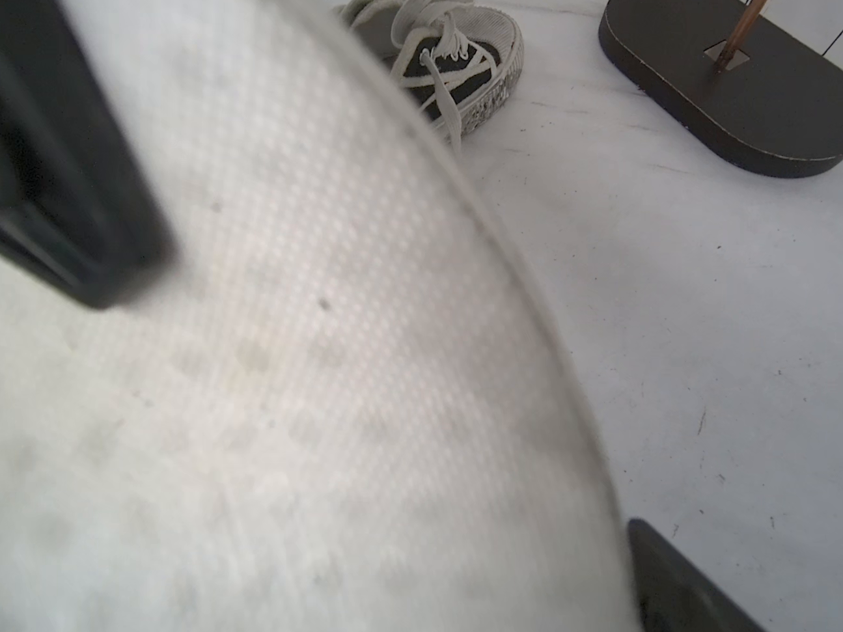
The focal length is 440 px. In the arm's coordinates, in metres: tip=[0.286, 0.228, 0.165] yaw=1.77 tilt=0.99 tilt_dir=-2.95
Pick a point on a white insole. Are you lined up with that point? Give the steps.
White insole: pixel (280, 348)
Spot straight below the gripper: (415, 561)
Offset right in the picture ≈ -0.018 m
Offset up in the picture ≈ 0.020 m
Picture right, in the arm's axes = (cos(yaw), sin(yaw)) = (cos(1.77), sin(1.77)) = (-0.198, 0.980)
Picture up, in the arm's axes = (-sin(yaw), cos(yaw)) = (-0.980, -0.198)
Move = offset right × picture right + offset up × picture up = -0.018 × (-0.198, 0.980) + 0.020 × (-0.980, -0.198) = (-0.016, -0.022) m
Target = tip + move = (0.286, 0.228) + (-0.016, -0.022) = (0.270, 0.206) m
Length of the move = √((-0.016)² + (-0.022)²) = 0.027 m
Lined up (within 0.02 m)? 0.027 ≥ 0.02, so no
